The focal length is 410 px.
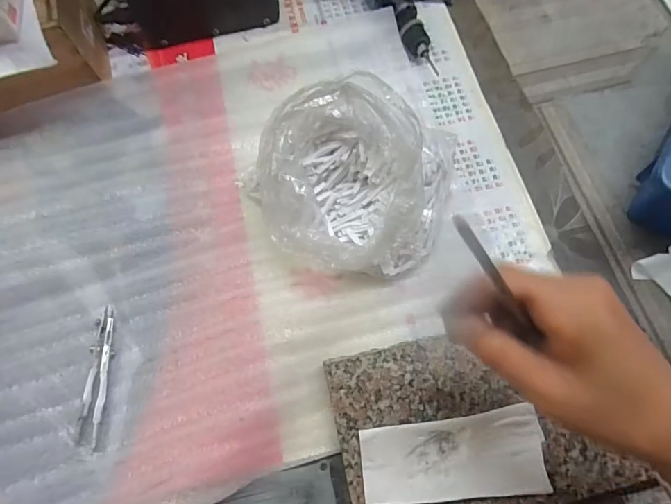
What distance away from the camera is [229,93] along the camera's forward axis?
453mm

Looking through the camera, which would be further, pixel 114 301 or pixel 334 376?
pixel 114 301

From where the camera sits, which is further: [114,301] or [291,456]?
[114,301]

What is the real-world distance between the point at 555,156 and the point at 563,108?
0.208 ft

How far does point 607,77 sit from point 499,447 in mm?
412

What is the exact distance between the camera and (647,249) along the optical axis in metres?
0.389

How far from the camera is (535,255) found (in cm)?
38.4

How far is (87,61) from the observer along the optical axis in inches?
15.96

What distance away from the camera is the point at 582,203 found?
0.407 meters

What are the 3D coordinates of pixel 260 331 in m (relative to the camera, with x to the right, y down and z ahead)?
(-0.063, 0.066, 0.345)

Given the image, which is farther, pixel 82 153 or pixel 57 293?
pixel 82 153

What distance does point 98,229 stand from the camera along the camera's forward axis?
0.387 m

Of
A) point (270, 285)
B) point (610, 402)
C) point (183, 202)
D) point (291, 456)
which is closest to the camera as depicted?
point (610, 402)

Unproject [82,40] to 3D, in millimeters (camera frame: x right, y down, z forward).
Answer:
(-251, -210, 409)

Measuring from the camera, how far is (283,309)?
1.167ft

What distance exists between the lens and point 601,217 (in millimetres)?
399

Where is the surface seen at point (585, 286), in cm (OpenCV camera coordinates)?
(11.5, 1.6, 19.1)

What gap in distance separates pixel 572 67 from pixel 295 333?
42.3 centimetres

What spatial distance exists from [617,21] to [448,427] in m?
0.510

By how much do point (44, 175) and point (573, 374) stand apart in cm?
47.1

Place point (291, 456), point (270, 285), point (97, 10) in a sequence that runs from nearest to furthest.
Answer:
point (291, 456) < point (270, 285) < point (97, 10)

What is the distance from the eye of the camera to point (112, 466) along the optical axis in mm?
323

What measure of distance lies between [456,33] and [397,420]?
427 mm
